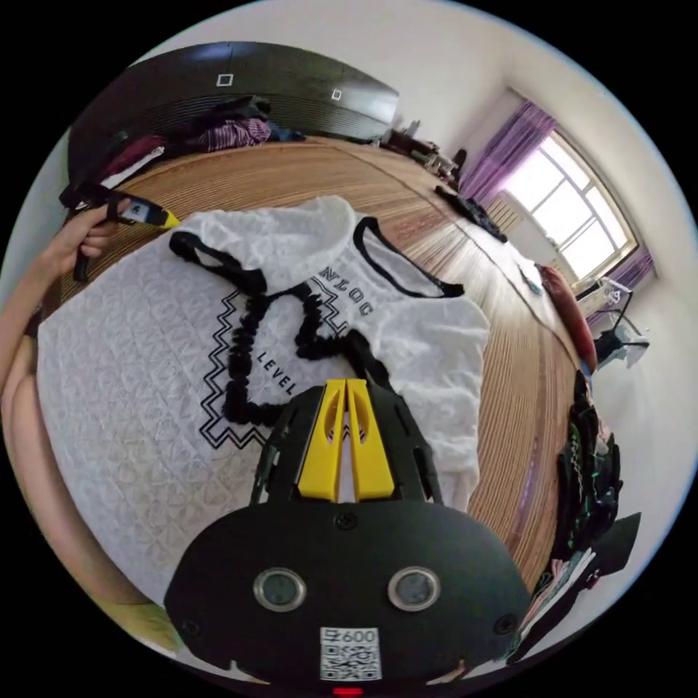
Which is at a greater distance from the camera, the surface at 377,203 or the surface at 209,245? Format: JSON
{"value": "surface at 377,203"}
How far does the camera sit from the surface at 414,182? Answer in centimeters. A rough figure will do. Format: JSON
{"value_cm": 79}
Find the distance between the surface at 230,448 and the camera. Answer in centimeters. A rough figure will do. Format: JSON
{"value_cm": 17}
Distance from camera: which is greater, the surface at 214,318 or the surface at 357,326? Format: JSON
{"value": "surface at 357,326"}
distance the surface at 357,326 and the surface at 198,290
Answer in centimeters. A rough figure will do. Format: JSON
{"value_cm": 22}
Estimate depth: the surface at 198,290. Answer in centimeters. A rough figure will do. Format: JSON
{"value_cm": 21}
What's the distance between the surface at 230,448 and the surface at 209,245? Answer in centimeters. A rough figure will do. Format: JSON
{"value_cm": 26}
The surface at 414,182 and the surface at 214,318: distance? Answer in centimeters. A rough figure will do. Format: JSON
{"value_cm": 115}
